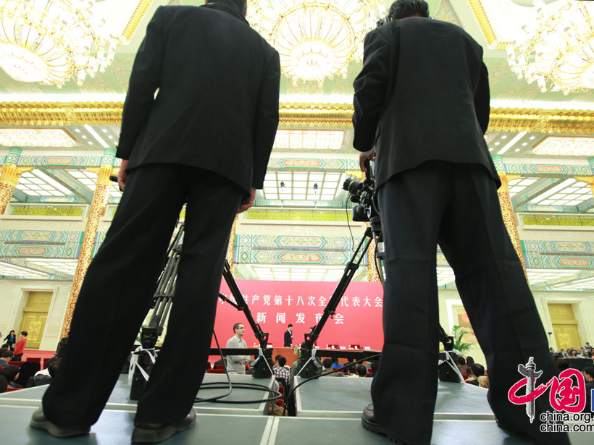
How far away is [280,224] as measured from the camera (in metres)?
9.93

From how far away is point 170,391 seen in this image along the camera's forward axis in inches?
28.2

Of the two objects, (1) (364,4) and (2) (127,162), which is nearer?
(2) (127,162)

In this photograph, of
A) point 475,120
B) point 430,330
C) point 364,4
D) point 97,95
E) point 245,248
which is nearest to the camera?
point 430,330

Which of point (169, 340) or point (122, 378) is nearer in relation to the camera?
point (169, 340)

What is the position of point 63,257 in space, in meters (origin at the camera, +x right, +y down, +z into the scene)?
(-6.79, 1.03, 9.58)

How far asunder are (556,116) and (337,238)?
569 centimetres

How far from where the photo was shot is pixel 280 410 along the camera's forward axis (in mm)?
1724

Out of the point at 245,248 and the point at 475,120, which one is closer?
the point at 475,120

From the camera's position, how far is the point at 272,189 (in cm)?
1171

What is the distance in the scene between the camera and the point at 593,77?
4.48m

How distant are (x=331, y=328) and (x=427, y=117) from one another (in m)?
7.75

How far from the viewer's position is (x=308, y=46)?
4.55 meters

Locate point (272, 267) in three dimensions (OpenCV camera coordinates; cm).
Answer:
(-91, 165, 1205)

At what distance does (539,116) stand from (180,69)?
7926 millimetres

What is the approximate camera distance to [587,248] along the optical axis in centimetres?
957

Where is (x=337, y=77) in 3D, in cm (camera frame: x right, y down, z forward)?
(86, -305, 685)

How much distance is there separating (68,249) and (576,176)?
14738mm

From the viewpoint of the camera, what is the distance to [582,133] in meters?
8.14

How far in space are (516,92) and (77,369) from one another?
8920 mm

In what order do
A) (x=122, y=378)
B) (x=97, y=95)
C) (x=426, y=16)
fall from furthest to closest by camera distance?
(x=97, y=95), (x=122, y=378), (x=426, y=16)

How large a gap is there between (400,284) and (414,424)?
28 cm

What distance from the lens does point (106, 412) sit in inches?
34.2
